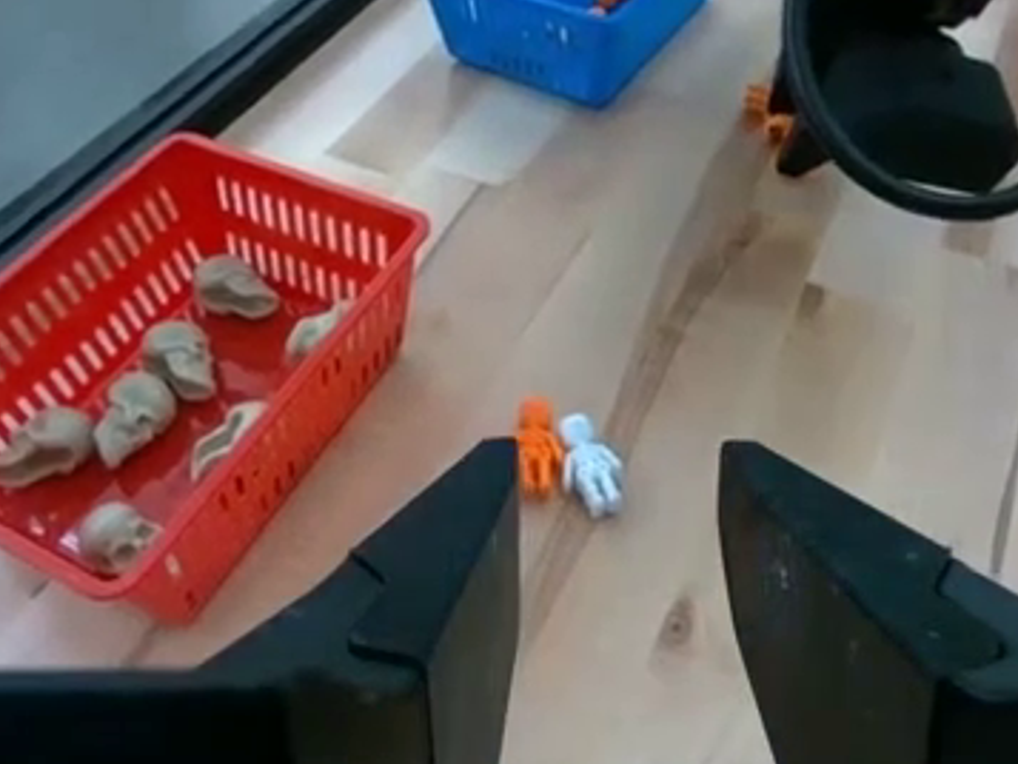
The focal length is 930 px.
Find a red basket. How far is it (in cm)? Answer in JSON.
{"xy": [32, 349], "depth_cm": 30.5}
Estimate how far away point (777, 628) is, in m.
0.09
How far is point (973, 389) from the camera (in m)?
0.33
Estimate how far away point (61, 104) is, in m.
1.87
